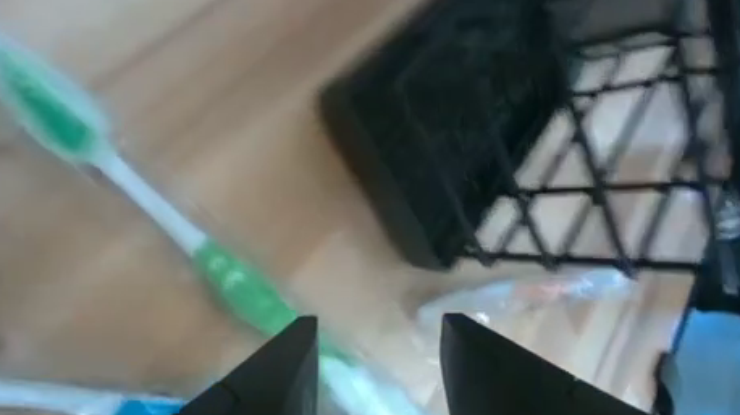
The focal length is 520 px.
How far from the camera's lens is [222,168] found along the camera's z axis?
145 millimetres

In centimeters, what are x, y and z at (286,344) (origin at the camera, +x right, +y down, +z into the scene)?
(-1.5, 2.4, 9.0)

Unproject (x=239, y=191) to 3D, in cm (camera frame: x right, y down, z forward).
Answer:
(-3.7, -0.5, 14.8)

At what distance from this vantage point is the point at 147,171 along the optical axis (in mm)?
129

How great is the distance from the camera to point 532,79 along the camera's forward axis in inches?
9.56

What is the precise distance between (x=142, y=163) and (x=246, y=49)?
4.7 centimetres

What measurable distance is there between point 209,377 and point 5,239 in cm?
6.2

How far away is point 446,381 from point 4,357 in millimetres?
94

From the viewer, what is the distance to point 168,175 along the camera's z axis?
0.437 feet

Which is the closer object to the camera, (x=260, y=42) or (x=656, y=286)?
(x=260, y=42)

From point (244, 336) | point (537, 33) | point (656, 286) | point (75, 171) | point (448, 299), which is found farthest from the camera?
point (656, 286)

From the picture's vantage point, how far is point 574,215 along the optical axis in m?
0.307

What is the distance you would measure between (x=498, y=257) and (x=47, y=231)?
0.603 ft

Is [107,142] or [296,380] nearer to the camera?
[296,380]

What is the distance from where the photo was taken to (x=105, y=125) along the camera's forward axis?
0.121 metres

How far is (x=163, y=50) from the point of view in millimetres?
134

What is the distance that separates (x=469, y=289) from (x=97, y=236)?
0.153 metres

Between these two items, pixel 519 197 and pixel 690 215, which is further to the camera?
pixel 690 215

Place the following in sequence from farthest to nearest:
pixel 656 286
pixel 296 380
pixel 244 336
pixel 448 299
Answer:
1. pixel 656 286
2. pixel 448 299
3. pixel 244 336
4. pixel 296 380

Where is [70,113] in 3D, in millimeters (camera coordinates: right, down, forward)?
(-67, -21, 114)

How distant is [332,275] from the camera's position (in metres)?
0.173

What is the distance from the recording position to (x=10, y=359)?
105 mm

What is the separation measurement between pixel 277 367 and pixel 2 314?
0.068m
